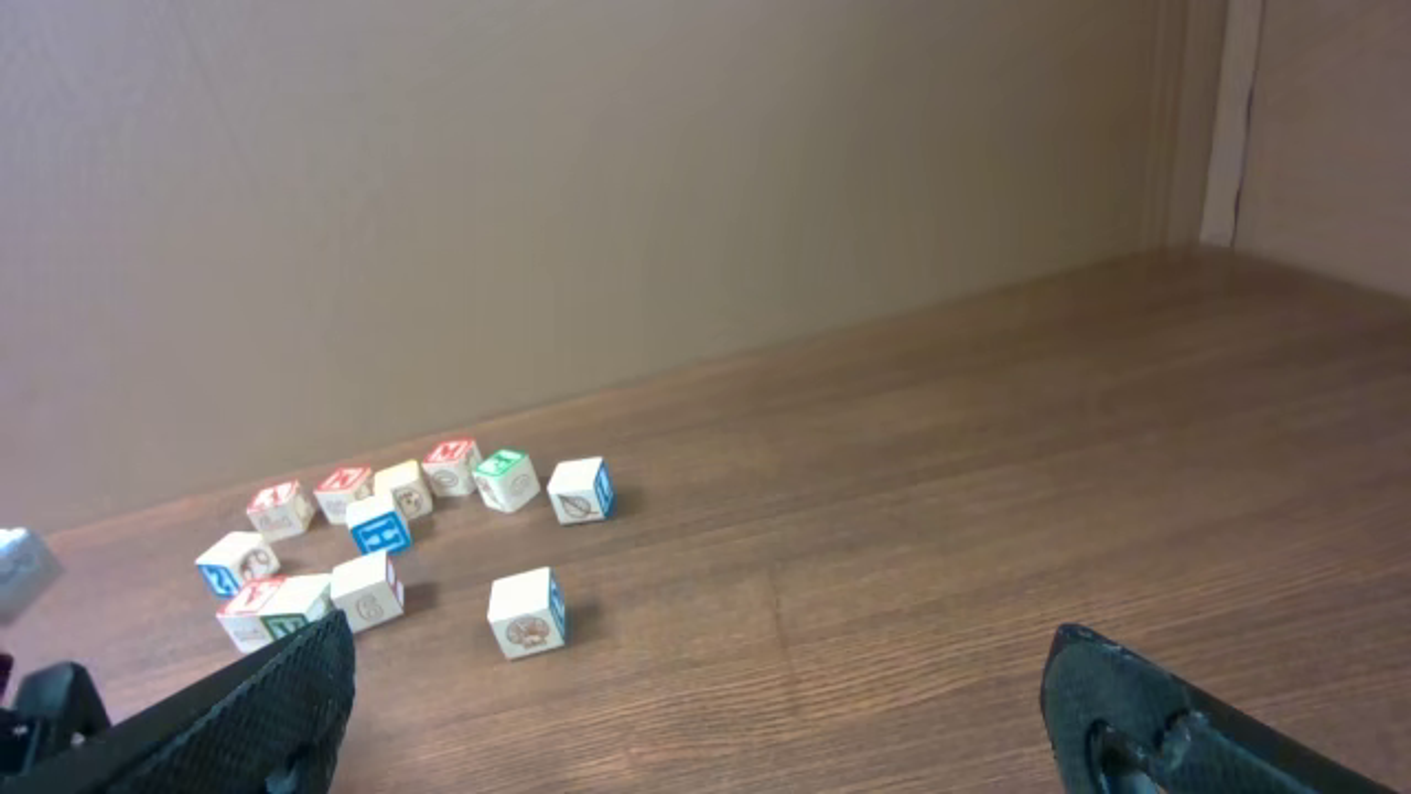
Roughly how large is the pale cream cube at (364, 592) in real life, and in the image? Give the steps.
Physical size ~ 3.6 cm
Edge pixels: (333, 604), (397, 580)
Size in the image = sqrt((397 - 333)**2 + (604 - 580)**2) = 68 px
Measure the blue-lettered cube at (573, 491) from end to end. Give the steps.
Physical size ~ 3.8 cm
Edge pixels: (550, 495), (611, 486)
Size in the image = sqrt((611 - 550)**2 + (495 - 486)**2) = 62 px
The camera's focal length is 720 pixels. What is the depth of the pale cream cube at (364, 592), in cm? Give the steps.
Distance from the camera = focal length * physical size / size in the image = 720 * 3.6 / 68 = 38.1 cm
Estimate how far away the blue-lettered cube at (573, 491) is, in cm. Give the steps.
Distance from the camera = focal length * physical size / size in the image = 720 * 3.8 / 62 = 44.1 cm
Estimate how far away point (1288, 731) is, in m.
0.248
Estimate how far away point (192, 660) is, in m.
0.414
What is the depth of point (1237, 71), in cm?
58.0
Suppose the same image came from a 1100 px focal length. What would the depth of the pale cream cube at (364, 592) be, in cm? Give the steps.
Distance from the camera = focal length * physical size / size in the image = 1100 * 3.6 / 68 = 58.2 cm
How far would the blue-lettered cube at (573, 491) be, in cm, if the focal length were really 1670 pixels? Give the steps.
Distance from the camera = focal length * physical size / size in the image = 1670 * 3.8 / 62 = 102.4 cm
